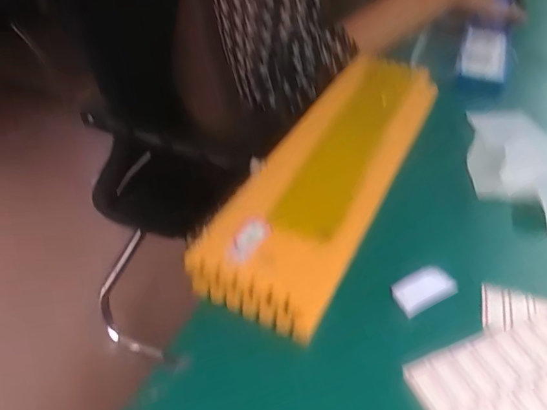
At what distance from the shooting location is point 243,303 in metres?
0.292

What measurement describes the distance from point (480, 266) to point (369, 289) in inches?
4.28

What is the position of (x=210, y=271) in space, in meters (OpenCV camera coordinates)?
(-0.039, 0.041, 0.294)

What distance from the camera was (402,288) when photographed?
1.029 feet

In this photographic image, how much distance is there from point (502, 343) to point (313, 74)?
36.5 cm

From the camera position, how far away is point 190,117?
3.047 feet

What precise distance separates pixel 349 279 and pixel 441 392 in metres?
0.093

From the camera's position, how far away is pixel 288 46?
54.0 cm

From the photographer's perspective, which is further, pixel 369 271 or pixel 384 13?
pixel 384 13

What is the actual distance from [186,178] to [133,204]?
14.5 cm

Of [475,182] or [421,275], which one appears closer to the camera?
[421,275]

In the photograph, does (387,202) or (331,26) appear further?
(331,26)

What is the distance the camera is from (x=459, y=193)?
406 millimetres

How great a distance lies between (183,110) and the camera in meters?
0.914

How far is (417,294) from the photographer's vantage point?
311 millimetres

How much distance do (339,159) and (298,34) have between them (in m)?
0.226

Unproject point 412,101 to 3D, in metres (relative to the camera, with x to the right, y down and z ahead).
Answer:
(0.132, -0.099, 0.460)

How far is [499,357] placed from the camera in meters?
0.280

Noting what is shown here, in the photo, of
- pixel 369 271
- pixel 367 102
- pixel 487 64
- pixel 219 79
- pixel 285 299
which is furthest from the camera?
pixel 219 79

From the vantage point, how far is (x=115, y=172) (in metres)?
0.839

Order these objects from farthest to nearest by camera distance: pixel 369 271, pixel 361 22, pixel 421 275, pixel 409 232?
pixel 361 22 > pixel 409 232 > pixel 369 271 > pixel 421 275

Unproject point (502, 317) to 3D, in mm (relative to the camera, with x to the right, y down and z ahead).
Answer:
(145, 71, 306)

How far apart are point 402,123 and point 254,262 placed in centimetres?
22.3
